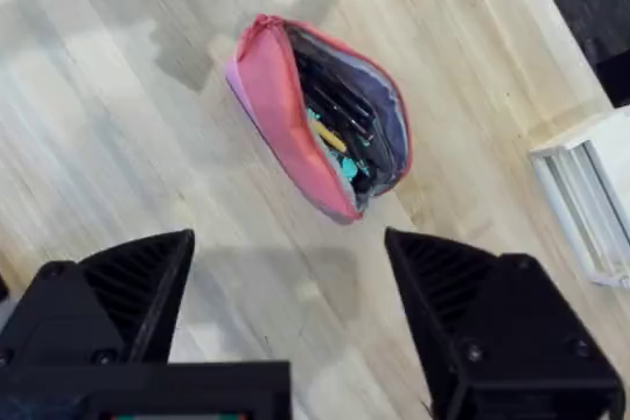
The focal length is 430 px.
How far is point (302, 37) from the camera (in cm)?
40.9
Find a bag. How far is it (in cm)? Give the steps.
Pixel: (319, 97)
Edge pixels: (248, 29), (393, 185)
Span in pixels = sqrt((393 - 248)^2 + (185 - 29)^2) = 213 px
Real span ≈ 21.7 cm
Depth = focal length * real span / span in pixels = 430 * 21.7 / 213 = 43.8 cm
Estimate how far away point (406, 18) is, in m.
0.51
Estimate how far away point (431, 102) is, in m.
0.52
